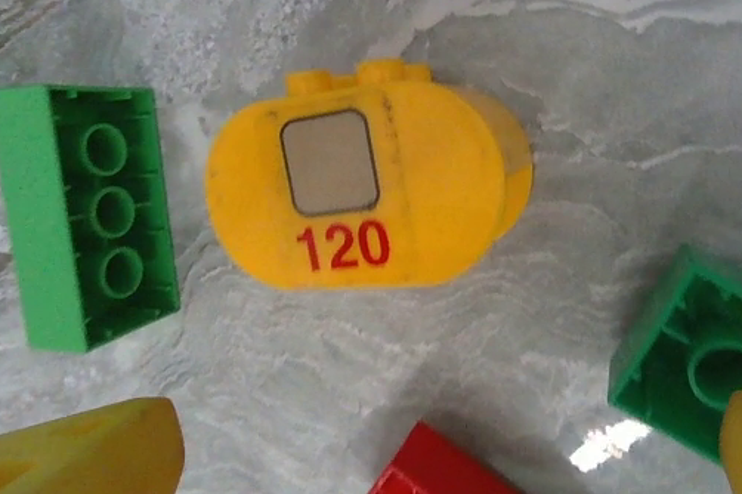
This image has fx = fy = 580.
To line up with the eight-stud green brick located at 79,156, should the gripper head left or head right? left
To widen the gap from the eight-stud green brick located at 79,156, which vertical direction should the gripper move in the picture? down
